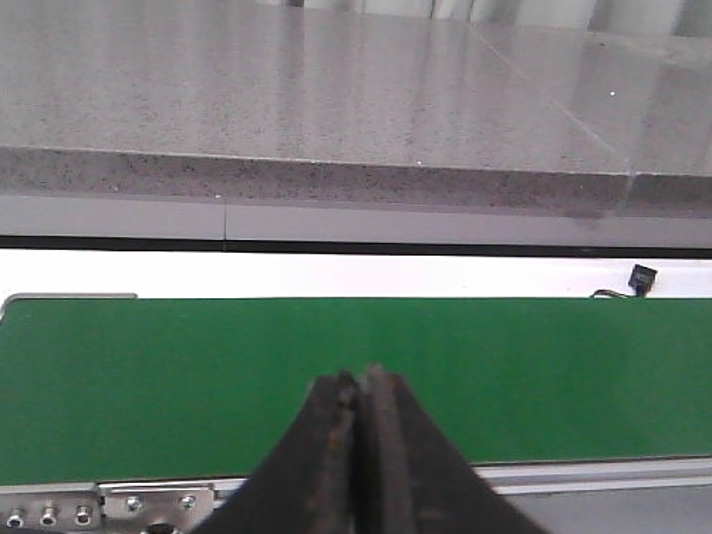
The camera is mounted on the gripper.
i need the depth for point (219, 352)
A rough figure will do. The photo places point (219, 352) at a depth of 41 centimetres.
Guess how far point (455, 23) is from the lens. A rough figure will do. The camera is separated from point (455, 23) by 119 centimetres.
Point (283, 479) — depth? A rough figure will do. The distance between the lens and point (283, 479) is 8 centimetres.
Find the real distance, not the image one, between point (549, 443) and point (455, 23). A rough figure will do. The real-world distance between point (549, 443) and point (455, 23) is approximately 97 centimetres.
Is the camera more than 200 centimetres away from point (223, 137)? Nope.
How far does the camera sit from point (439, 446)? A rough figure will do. In this image, the depth of point (439, 446) is roughly 9 centimetres.
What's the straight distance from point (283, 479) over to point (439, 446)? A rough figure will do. Between point (283, 479) and point (439, 446), the distance is 2 centimetres.
